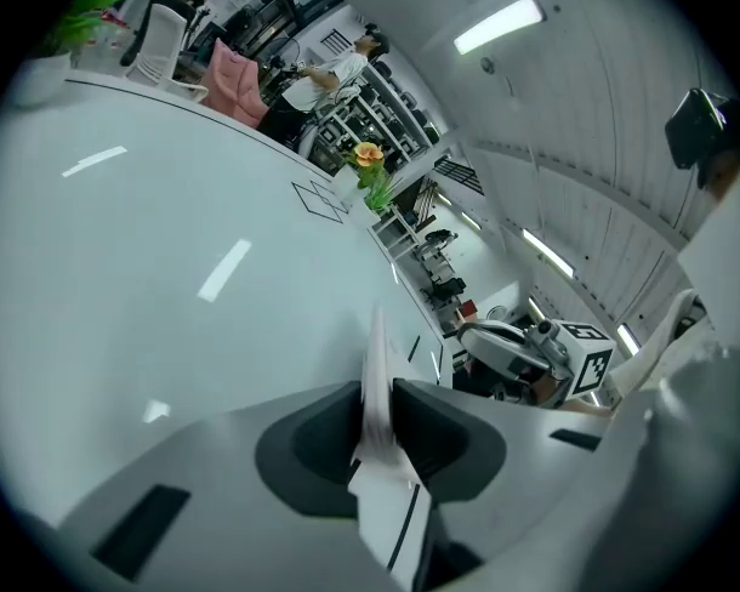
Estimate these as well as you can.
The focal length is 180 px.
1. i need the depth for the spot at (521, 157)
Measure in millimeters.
1707
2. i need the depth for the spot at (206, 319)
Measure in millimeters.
81
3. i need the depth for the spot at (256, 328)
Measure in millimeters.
105
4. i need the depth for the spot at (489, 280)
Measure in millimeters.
4175
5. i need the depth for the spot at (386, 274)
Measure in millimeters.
365
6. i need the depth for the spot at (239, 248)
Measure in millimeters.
121
